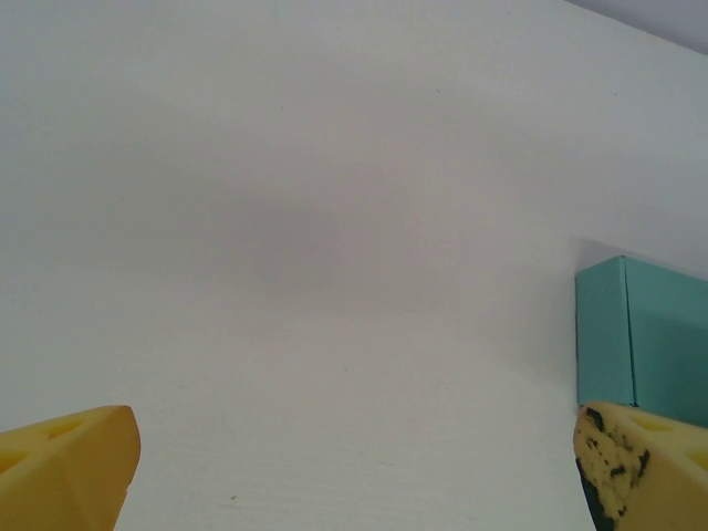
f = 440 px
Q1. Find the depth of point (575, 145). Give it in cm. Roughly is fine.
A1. 38

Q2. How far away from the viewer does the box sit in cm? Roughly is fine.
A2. 28

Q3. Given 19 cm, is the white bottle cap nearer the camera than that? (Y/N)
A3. Not in view.

